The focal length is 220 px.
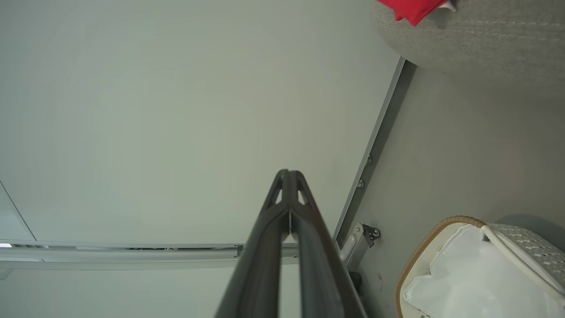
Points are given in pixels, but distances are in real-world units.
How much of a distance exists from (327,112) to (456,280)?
50.0cm

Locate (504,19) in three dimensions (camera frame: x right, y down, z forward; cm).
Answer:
(15.2, -9.5, 13.7)

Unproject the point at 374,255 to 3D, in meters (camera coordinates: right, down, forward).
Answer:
(0.339, 0.358, 0.783)

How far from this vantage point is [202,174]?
714 millimetres

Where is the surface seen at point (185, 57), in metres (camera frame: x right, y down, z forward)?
(-0.244, -0.254, 0.540)

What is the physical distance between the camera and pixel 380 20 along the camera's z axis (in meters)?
0.296

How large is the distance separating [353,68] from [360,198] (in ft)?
1.743

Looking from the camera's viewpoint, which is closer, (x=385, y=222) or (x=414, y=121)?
(x=414, y=121)

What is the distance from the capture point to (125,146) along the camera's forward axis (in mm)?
626

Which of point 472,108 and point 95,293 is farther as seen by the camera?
point 95,293

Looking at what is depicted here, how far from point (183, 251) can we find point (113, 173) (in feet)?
1.207

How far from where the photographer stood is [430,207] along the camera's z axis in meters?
0.567

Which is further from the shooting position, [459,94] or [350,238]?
[350,238]

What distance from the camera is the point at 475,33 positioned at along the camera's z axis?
164 millimetres

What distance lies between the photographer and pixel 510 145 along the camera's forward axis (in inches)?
15.51

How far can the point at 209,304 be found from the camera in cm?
67.3

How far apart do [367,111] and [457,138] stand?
24.9cm

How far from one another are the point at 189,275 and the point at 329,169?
60.1cm

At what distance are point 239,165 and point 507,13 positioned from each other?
665mm

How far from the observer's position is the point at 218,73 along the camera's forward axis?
22.43 inches

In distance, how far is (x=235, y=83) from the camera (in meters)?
0.587

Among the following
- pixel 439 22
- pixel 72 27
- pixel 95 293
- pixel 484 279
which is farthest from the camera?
pixel 95 293

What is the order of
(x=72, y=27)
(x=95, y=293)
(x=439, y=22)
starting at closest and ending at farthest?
(x=439, y=22)
(x=72, y=27)
(x=95, y=293)
